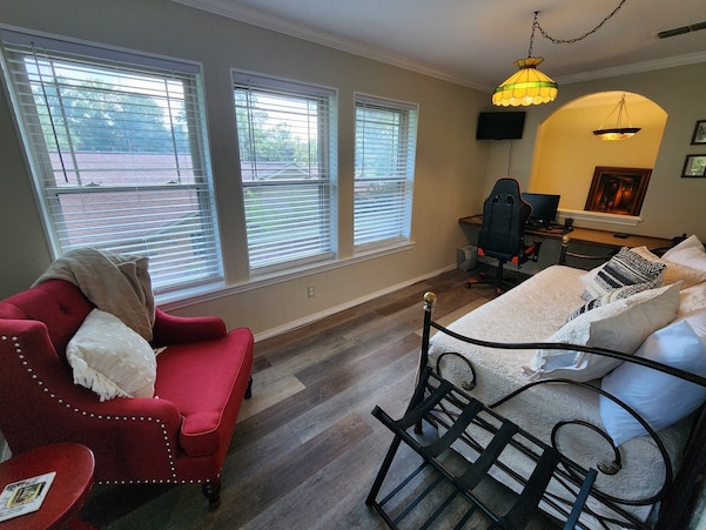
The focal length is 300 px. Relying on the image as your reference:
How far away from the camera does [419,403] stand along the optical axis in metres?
1.48

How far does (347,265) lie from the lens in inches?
126

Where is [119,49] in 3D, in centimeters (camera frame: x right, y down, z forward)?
(-135, -124, 172)

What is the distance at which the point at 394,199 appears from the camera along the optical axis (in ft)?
11.7

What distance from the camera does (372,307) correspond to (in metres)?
3.37

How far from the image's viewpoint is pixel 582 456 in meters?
1.16

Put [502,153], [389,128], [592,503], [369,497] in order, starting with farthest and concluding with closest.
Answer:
1. [502,153]
2. [389,128]
3. [369,497]
4. [592,503]

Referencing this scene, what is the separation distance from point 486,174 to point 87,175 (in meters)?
4.65

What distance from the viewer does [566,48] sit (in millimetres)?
2727

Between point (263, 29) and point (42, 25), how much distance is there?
1.25 metres

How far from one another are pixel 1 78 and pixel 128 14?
72 cm

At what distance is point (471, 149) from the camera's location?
4198mm

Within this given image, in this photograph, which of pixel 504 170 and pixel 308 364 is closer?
pixel 308 364

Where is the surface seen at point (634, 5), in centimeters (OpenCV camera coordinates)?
(185, -170, 197)

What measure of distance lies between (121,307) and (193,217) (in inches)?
33.9

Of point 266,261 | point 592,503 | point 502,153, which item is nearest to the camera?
point 592,503

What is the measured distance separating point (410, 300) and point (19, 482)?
3.13m

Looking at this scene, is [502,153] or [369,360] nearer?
[369,360]

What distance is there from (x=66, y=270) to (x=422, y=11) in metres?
2.67

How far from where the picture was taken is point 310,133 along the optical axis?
2.65 metres

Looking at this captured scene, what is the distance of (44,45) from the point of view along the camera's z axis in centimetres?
154

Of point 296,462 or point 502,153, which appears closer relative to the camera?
point 296,462

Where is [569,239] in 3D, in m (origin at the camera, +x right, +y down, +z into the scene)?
(2.40, -0.29, 3.38)
